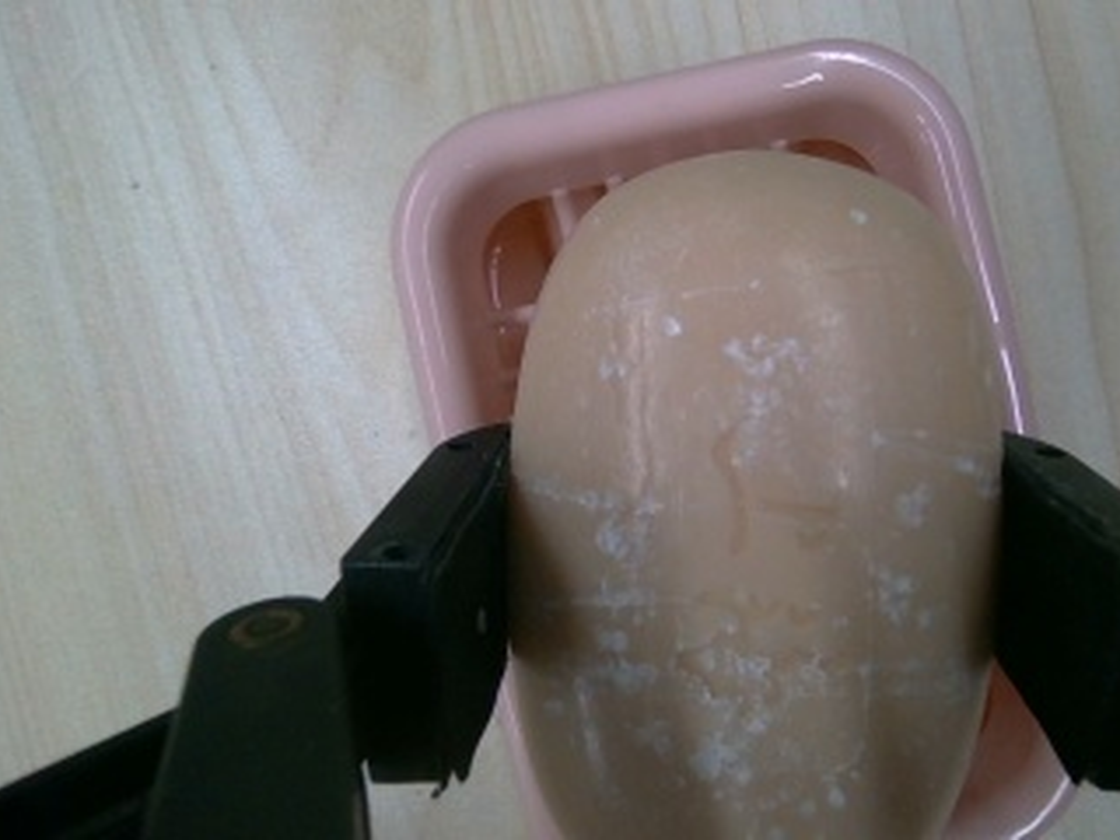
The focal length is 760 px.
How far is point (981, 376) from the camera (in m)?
0.081
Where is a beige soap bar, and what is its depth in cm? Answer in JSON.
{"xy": [757, 414], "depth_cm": 7.2}
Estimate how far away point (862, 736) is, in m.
0.073
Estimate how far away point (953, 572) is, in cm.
7.7
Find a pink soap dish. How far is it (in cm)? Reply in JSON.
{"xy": [831, 99], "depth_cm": 10.3}
